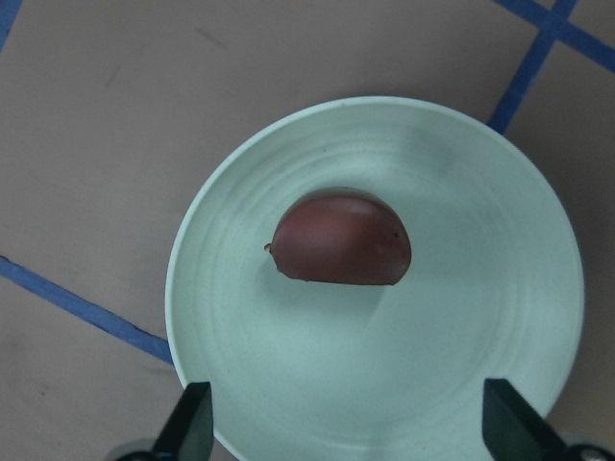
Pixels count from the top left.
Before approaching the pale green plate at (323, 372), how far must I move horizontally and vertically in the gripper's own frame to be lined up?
left: 0.5 cm, down: 2.6 cm
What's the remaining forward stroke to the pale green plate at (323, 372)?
approximately 7.6 cm
